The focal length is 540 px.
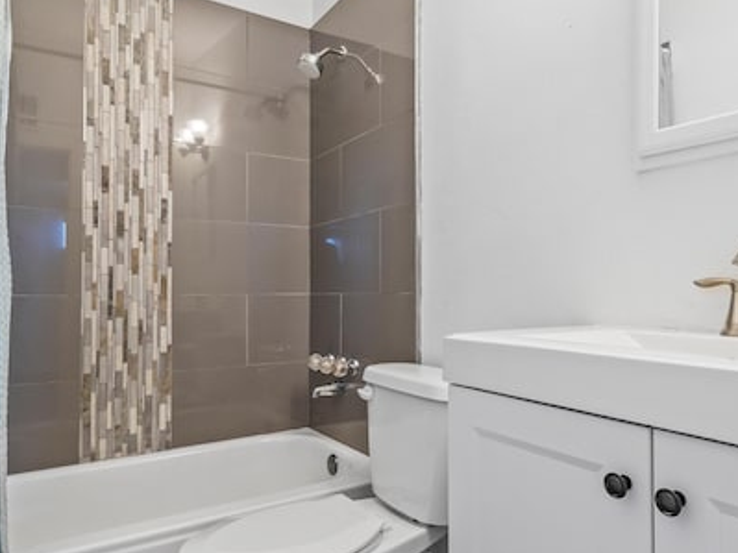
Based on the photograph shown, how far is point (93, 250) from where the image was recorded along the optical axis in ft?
6.39

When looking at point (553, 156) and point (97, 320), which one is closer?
point (553, 156)

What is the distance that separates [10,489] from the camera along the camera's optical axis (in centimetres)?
169

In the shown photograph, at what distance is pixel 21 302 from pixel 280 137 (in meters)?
1.11

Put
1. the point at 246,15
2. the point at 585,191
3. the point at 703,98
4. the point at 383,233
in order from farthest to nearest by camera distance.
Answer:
the point at 246,15 > the point at 383,233 > the point at 585,191 > the point at 703,98

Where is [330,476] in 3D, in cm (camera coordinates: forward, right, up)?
(195, -14, -72)

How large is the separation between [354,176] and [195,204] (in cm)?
63

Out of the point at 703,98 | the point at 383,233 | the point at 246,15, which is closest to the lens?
the point at 703,98

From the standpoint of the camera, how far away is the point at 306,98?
234 centimetres

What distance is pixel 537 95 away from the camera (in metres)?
1.30

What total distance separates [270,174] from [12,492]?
1398 millimetres

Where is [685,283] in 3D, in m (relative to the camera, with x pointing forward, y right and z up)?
(0.99, 0.59, -0.01)

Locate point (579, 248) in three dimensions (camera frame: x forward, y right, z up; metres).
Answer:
(1.18, 0.47, 0.06)

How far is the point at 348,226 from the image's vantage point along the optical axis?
6.70 ft

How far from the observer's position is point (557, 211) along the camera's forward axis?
4.04 feet

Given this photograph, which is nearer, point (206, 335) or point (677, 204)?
point (677, 204)

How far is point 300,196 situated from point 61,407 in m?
1.17

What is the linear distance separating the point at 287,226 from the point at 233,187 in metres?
0.26

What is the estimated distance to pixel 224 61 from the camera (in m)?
2.19

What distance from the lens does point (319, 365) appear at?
2011 mm

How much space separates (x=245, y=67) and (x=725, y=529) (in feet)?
7.20

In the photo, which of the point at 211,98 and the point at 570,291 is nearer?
the point at 570,291

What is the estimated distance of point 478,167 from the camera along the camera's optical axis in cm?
148
